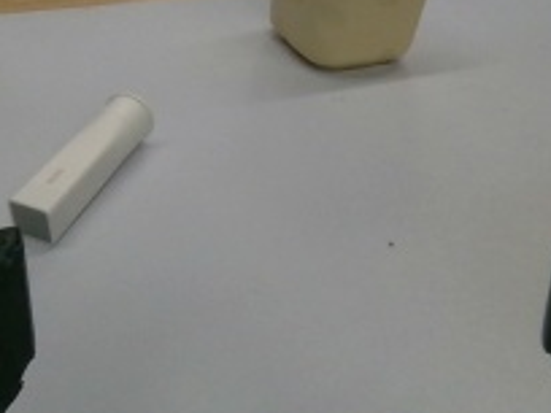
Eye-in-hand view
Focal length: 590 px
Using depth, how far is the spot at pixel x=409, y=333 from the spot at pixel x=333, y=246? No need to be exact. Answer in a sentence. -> The distance from the spot at pixel x=409, y=333 to the spot at pixel x=333, y=246 is 5 centimeters.
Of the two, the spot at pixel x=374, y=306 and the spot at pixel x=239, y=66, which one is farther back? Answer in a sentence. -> Comparing the spot at pixel x=374, y=306 with the spot at pixel x=239, y=66, the object at greater depth is the spot at pixel x=239, y=66.
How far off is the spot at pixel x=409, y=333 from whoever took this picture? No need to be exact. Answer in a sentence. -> Along the camera's viewing axis, the spot at pixel x=409, y=333 is 23 centimeters out.
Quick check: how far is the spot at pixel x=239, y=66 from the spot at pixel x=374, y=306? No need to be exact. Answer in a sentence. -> Measured point to point, the spot at pixel x=239, y=66 and the spot at pixel x=374, y=306 are 21 centimeters apart.
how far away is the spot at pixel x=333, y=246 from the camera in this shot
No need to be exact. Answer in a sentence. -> The camera sees the spot at pixel x=333, y=246 at a depth of 26 centimeters.
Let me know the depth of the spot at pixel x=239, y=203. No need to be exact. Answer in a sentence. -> The camera sees the spot at pixel x=239, y=203 at a depth of 28 centimeters.
